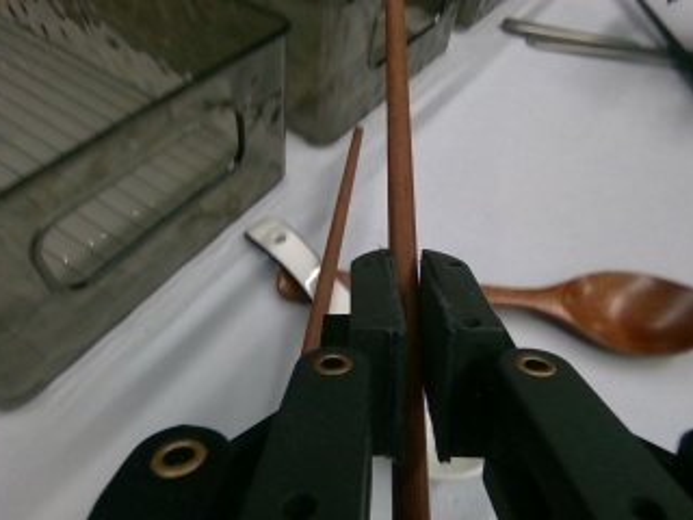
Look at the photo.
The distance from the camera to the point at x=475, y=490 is sixteen centimetres.
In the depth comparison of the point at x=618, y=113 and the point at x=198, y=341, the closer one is the point at x=198, y=341.
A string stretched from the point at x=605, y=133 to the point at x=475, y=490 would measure twenty-four centimetres.
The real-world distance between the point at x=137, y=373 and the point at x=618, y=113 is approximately thirty-two centimetres.
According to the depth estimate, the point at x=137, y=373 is seventeen centimetres from the camera.
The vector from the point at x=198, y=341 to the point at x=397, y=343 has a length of thirteen centimetres.
